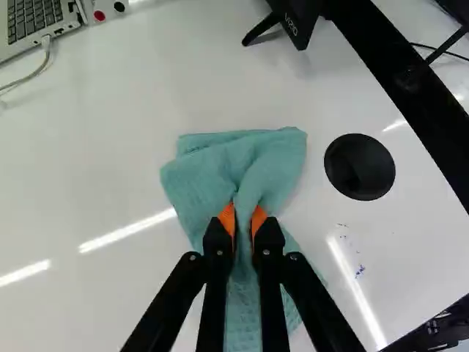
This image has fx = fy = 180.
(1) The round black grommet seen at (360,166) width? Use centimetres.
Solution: 8.9 centimetres
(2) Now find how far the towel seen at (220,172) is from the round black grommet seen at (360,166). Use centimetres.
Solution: 17.5 centimetres
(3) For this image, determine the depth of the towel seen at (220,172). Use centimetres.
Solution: 19.8 centimetres
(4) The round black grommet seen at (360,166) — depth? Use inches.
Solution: 8.6 inches
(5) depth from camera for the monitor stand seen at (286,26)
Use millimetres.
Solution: 215 millimetres
